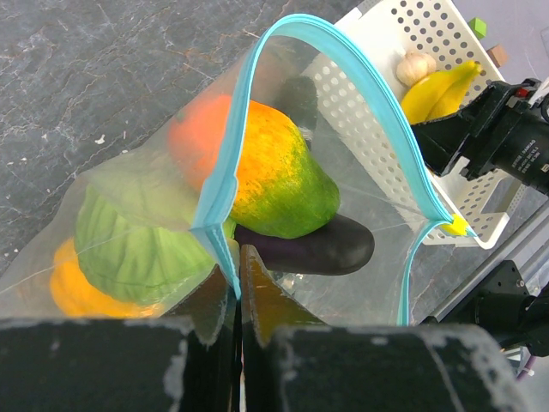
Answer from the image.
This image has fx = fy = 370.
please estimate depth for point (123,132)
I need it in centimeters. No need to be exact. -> Close to 34 centimeters.
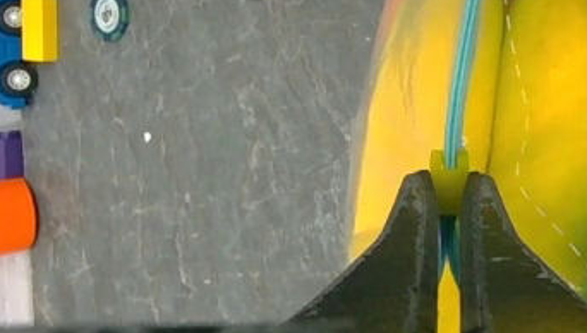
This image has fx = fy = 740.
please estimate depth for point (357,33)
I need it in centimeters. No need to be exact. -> Close to 43 centimeters.
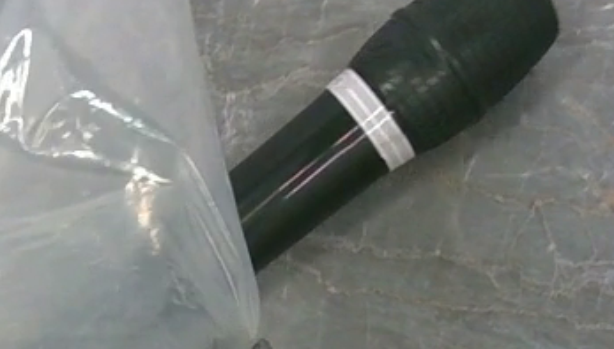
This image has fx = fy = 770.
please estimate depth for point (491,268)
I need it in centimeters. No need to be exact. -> Close to 26 centimeters.
